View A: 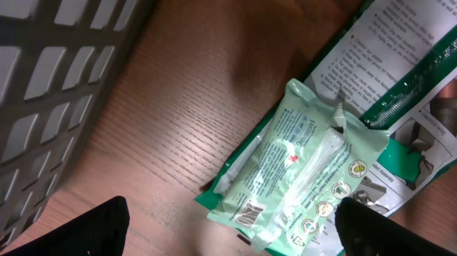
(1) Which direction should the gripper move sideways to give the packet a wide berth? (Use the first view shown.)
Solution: left
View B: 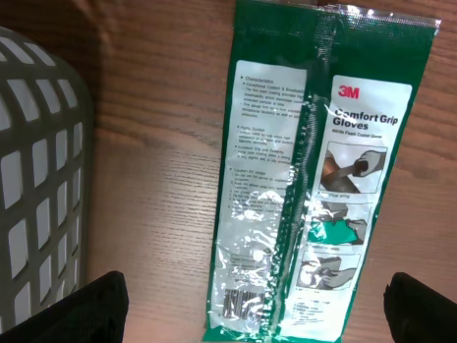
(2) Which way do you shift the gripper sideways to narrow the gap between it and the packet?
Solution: right
